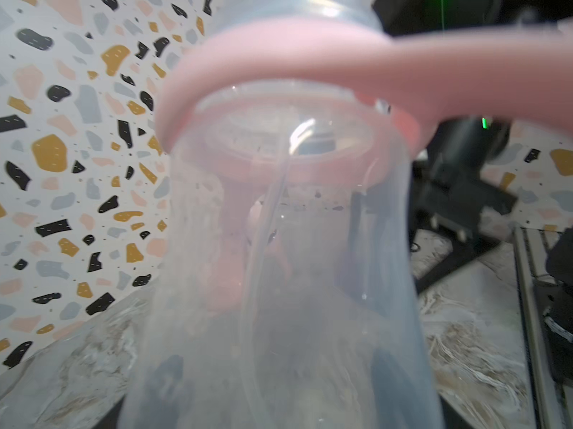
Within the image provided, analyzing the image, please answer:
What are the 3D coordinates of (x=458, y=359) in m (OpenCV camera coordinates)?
(0.251, 0.199, 0.361)

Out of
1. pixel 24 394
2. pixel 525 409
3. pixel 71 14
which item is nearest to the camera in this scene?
pixel 525 409

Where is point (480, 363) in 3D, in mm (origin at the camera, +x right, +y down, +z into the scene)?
(276, 200, 353)

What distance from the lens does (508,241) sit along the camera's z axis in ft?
1.977

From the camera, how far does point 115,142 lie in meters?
0.519

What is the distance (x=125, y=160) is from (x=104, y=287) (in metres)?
0.284

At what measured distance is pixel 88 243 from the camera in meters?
0.498

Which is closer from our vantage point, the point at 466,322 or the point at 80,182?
the point at 466,322

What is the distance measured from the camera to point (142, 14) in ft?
1.768

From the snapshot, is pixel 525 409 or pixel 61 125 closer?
pixel 525 409

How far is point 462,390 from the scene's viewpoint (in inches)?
12.70

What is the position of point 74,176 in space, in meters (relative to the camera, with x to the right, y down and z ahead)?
(-0.435, -0.074, 0.467)

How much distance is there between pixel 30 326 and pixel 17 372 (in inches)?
2.98

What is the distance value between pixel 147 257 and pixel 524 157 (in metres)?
0.938

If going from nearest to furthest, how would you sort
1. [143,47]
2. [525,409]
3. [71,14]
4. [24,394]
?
[525,409] → [24,394] → [71,14] → [143,47]

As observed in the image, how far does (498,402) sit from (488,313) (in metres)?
0.158

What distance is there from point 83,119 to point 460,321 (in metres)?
0.790

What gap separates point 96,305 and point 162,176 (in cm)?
32.6

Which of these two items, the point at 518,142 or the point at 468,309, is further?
the point at 518,142

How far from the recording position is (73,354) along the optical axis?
41.7 centimetres

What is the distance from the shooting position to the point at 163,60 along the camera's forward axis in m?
0.585

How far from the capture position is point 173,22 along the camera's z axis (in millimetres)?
597

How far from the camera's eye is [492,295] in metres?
0.462
